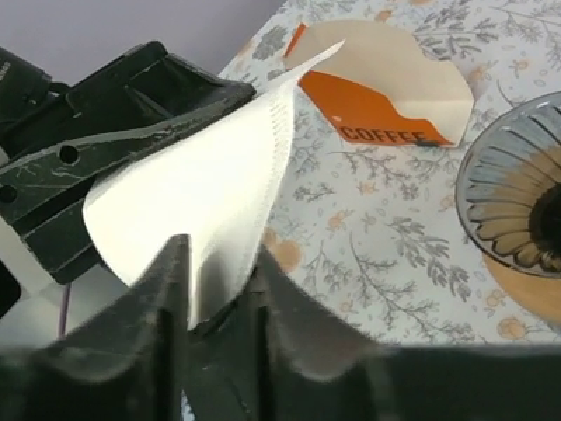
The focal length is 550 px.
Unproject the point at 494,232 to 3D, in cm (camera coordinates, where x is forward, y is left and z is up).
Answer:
(31.7, -11.7, -1.2)

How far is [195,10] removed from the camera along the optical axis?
2.691 ft

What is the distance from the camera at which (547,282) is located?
324 mm

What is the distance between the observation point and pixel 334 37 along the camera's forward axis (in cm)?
52.7

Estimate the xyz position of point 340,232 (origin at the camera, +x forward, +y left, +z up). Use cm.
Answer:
(57.1, -5.9, -2.1)

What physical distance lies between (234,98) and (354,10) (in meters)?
0.589

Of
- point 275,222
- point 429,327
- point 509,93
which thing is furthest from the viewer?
point 275,222

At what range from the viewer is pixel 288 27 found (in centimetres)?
78.3

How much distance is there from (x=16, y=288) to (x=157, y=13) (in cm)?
63.9

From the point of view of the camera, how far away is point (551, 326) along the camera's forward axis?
0.421 meters

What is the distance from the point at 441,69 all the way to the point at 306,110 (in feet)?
0.628

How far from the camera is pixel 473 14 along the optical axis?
23.55 inches

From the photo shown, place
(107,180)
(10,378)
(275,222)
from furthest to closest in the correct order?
(275,222) → (107,180) → (10,378)

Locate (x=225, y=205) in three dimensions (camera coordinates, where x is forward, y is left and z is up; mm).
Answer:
(142, 15, 1)

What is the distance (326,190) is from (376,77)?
5.11 inches

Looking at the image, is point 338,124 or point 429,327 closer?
point 429,327

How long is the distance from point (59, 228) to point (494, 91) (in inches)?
17.72

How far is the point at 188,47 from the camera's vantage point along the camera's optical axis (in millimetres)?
846

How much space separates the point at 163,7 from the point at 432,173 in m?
0.486

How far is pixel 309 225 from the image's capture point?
23.53 inches

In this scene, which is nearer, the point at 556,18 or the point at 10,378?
the point at 10,378

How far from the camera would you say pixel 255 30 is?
0.889 m
